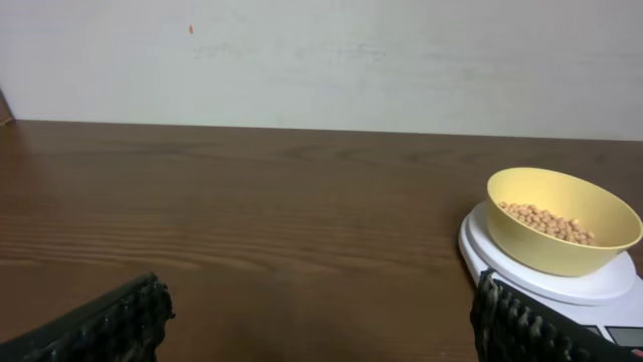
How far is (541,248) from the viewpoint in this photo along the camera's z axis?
0.847 feet

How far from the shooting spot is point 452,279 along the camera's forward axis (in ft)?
1.033

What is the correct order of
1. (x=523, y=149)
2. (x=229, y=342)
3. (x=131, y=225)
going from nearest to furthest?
(x=229, y=342) < (x=131, y=225) < (x=523, y=149)

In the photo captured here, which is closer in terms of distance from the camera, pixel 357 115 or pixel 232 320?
pixel 232 320

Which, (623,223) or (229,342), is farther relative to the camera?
(623,223)

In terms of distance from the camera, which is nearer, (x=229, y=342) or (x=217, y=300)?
(x=229, y=342)

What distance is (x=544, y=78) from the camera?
22.59 inches

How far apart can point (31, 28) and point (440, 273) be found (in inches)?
27.46

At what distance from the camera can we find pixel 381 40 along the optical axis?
0.536m

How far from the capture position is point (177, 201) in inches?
15.67

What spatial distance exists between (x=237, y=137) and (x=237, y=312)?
35.7cm

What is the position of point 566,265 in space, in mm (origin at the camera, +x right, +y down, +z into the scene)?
(194, 68, 259)

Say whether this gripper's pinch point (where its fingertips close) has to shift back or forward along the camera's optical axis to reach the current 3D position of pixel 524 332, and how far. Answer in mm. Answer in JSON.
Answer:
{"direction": "back", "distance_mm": 19}

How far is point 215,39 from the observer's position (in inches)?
20.87

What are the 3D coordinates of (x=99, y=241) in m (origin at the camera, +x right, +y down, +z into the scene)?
(-0.231, 0.062, 0.333)

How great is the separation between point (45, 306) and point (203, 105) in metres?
0.400

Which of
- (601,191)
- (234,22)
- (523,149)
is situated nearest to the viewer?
(601,191)

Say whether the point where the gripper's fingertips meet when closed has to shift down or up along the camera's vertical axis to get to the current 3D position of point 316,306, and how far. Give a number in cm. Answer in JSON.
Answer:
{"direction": "down", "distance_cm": 7.4}

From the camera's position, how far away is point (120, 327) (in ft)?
0.252

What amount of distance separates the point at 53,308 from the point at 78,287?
0.023 metres

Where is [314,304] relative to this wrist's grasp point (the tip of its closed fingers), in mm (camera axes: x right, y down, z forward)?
(-7, 73, 187)

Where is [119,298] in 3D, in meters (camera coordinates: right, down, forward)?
(-0.049, 0.028, 0.077)

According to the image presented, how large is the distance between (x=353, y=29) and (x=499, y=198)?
0.353 meters

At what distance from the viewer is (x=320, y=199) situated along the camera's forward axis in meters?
0.417

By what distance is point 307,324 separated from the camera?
26.6 centimetres

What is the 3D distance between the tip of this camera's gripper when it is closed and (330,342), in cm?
18.3

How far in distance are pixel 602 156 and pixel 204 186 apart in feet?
2.181
